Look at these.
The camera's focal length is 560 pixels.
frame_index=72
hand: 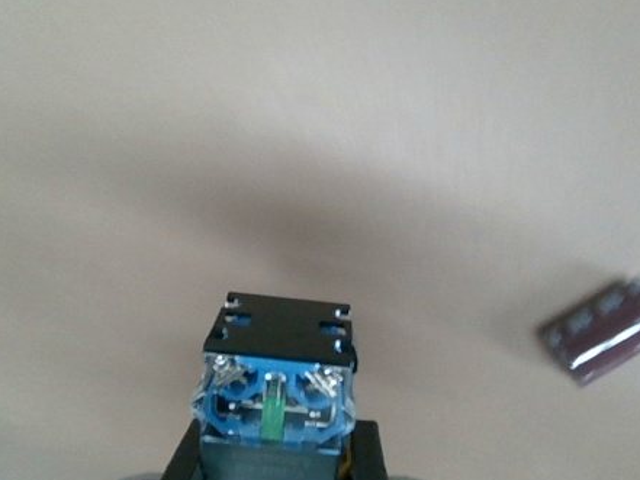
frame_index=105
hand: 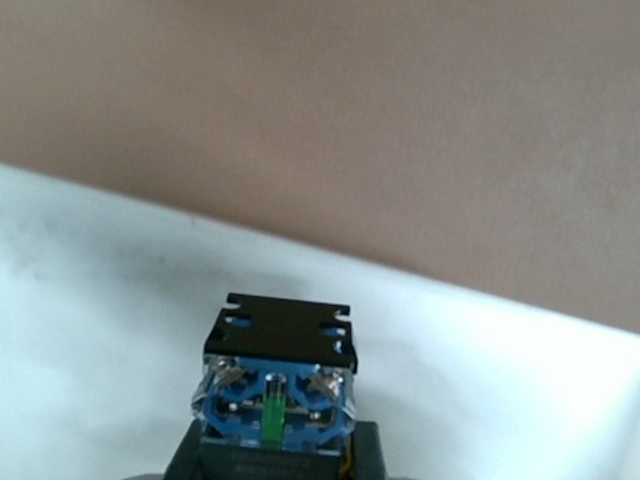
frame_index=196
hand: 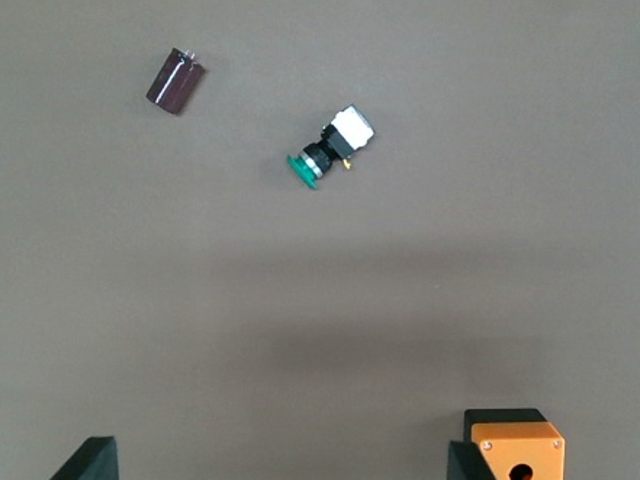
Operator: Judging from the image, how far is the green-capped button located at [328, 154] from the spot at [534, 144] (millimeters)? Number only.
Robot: 193
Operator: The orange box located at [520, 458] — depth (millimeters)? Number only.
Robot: 503
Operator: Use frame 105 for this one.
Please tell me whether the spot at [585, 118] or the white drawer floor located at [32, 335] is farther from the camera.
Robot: spot at [585, 118]
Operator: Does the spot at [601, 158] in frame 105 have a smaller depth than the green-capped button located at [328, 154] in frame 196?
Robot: yes
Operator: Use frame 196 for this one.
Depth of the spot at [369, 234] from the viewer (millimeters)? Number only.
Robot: 536
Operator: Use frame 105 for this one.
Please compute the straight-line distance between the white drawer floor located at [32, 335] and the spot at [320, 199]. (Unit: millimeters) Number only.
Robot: 168
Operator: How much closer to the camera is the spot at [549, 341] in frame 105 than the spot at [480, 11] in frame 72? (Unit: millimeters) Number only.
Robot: 75
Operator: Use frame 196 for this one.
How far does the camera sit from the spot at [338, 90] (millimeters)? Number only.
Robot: 517
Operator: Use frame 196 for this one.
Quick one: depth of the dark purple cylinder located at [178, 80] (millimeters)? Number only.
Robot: 497
